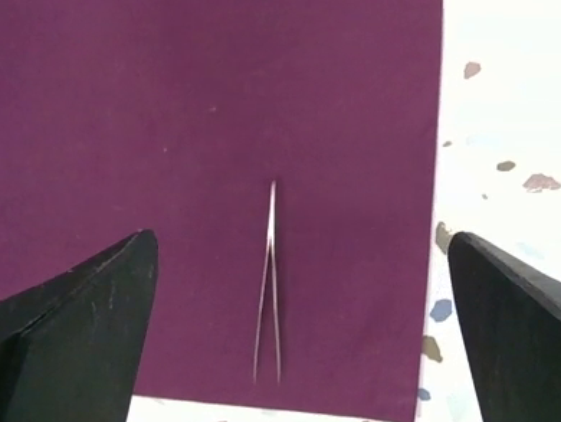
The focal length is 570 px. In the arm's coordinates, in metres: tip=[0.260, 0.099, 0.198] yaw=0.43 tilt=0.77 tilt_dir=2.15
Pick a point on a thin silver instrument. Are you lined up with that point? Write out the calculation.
Thin silver instrument: at (269, 277)
Spot straight below the gripper: (351, 171)
Error right in the picture ≈ -0.049 m
Error up in the picture ≈ -0.067 m
Picture right, in the arm's axes = (cos(yaw), sin(yaw)) = (cos(0.43), sin(0.43)) = (0.909, 0.417)
Picture up, in the arm's axes = (-sin(yaw), cos(yaw)) = (-0.417, 0.909)
Move = error right · picture right + error up · picture up = -0.049 · (0.909, 0.417) + (-0.067) · (-0.417, 0.909) = (-0.017, -0.081) m
New position = tip + move = (0.260, 0.099) + (-0.017, -0.081) = (0.243, 0.018) m
Length of the move = √((-0.017)² + (-0.081)²) = 0.083 m
Lined up (within 0.02 m)? 0.083 ≥ 0.02, so no
